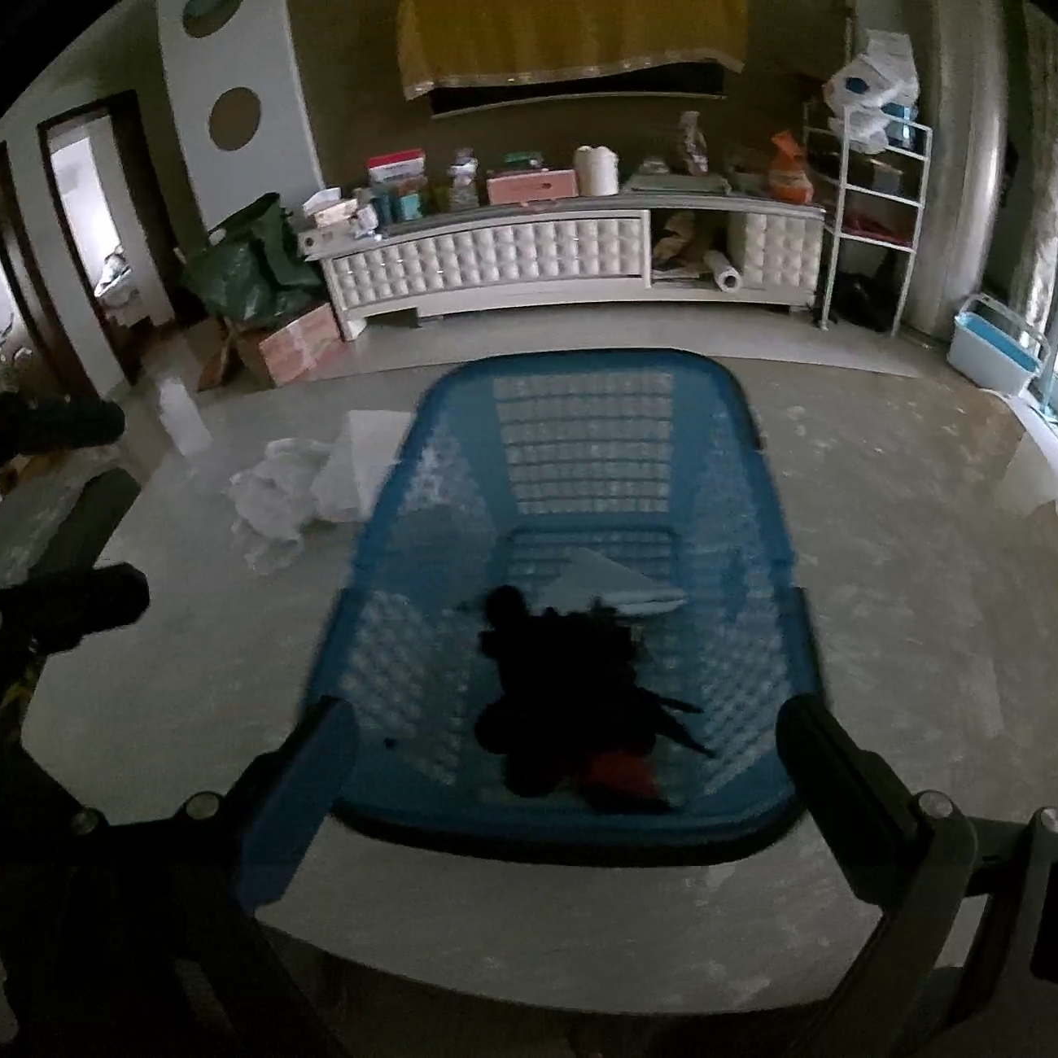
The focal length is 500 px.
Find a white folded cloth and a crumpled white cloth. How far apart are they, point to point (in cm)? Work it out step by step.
White folded cloth: pixel (613, 584), depth ≈ 34.2 cm
Crumpled white cloth: pixel (273, 496), depth ≈ 43.2 cm
Difference in the image plane ≈ 33.5 cm
Depth difference = 43.2 - 34.2 = 9.0 cm
Total distance = sqrt(difference in the image plane^2 + depth difference^2) = sqrt(33.5^2 + 9.0^2) = 34.7 cm
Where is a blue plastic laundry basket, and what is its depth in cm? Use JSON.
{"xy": [437, 504], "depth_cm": 27.5}
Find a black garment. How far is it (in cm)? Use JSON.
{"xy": [567, 669], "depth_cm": 25.3}
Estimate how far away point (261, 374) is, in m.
1.423
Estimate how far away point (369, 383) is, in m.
0.570
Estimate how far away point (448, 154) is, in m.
1.258
